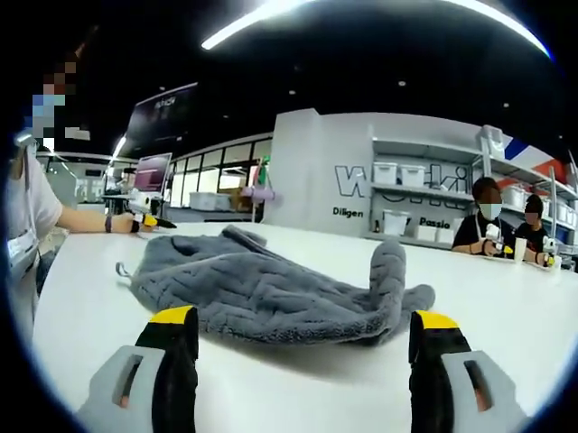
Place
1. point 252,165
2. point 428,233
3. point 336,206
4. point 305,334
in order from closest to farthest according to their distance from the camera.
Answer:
point 305,334 → point 428,233 → point 336,206 → point 252,165

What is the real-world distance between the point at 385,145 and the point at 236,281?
2420mm

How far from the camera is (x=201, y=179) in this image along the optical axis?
199.40 inches

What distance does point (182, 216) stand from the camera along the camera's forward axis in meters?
2.40

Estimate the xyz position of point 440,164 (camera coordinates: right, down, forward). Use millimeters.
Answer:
(1996, -887, 2094)

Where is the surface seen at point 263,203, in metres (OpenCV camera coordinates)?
(-0.639, -0.392, 3.195)

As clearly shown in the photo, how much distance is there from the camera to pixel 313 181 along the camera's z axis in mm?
2902

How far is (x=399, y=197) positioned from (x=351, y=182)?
741 mm

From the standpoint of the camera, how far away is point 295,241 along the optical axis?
74.2 centimetres

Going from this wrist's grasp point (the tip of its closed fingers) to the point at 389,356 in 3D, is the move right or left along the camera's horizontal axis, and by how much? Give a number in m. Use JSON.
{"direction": "right", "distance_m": 0.067}

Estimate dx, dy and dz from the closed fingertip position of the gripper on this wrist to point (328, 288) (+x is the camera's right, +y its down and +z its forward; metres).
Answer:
(0.017, 0.009, 0.061)

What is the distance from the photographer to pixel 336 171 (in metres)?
2.81

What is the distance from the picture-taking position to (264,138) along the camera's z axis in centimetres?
403.3

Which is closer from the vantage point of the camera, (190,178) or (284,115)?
(284,115)

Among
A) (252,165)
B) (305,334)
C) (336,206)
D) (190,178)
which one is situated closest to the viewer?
(305,334)

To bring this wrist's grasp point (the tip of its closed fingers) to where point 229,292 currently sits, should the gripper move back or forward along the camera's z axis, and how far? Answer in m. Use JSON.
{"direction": "forward", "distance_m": 0.045}

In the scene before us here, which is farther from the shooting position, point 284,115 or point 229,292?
point 284,115

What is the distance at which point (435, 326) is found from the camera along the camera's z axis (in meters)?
0.07

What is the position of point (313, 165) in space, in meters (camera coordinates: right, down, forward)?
(0.202, -0.946, 2.857)

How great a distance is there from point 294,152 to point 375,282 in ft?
9.88

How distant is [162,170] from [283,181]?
2.29 metres

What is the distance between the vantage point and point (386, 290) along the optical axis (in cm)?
14.6

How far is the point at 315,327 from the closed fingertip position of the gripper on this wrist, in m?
0.02

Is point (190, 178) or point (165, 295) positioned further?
point (190, 178)

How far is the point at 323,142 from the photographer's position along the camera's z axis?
2864 millimetres

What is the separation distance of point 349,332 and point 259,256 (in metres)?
0.13

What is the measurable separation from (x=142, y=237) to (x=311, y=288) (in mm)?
564
